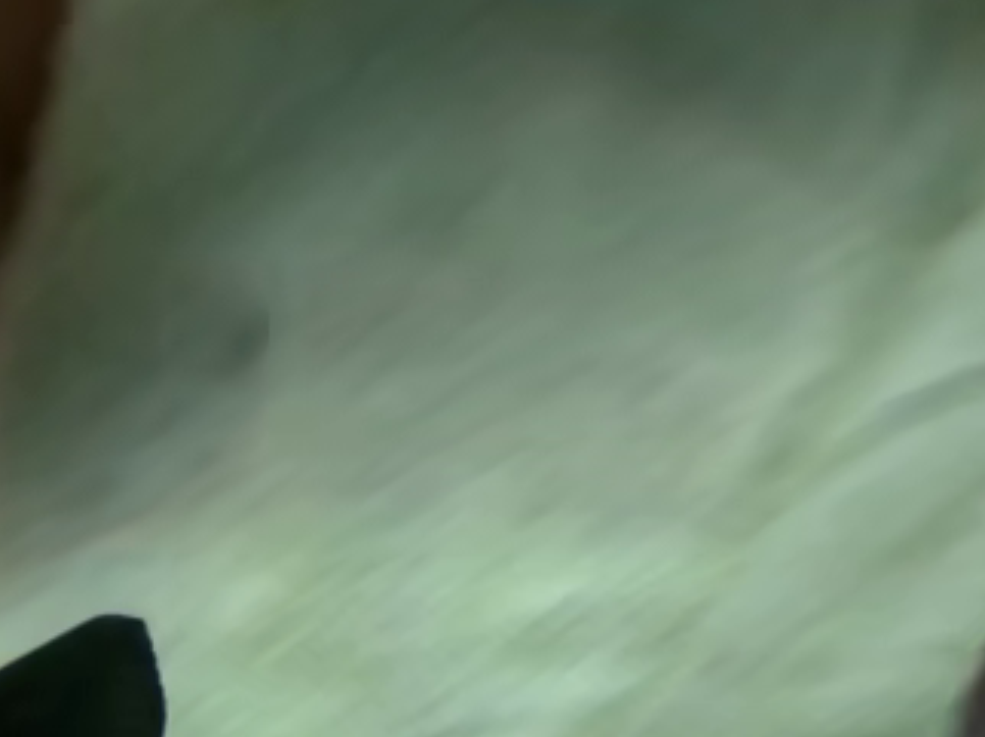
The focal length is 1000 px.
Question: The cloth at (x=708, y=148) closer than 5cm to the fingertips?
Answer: No.

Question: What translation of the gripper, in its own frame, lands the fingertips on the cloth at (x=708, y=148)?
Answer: 2.1cm to the right, 3.1cm up, 7.2cm forward.

